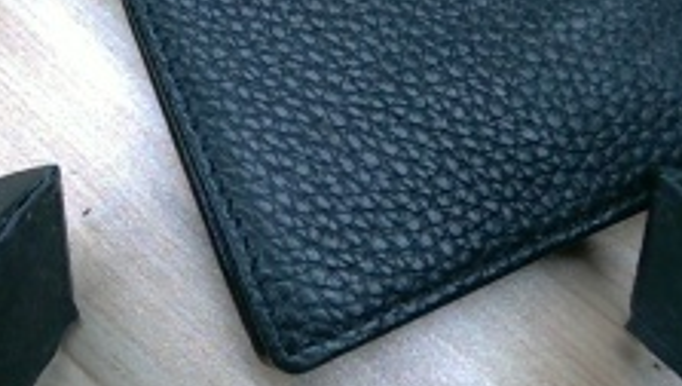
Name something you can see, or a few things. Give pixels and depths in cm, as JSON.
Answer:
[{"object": "wallet", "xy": [441, 16], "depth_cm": 9.1}]

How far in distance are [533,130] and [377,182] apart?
0.071 ft

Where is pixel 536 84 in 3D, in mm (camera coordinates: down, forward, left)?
(-14, 89, -26)

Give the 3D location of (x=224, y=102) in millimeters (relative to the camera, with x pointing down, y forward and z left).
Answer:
(-12, 86, 15)

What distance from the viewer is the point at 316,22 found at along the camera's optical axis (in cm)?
9.0

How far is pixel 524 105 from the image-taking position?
8.8 centimetres

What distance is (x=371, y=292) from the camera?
0.266ft

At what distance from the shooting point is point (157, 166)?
0.346ft

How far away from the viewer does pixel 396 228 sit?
8.3 cm

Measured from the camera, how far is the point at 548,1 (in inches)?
3.65

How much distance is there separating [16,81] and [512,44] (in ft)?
0.261

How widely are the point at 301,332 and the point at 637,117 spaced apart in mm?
52

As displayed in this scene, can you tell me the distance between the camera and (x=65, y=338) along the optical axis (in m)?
0.096

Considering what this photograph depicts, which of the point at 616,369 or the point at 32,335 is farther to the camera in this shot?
the point at 616,369

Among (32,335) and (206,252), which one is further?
(206,252)

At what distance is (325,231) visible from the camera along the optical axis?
8.2cm

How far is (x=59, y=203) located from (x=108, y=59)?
0.039 metres
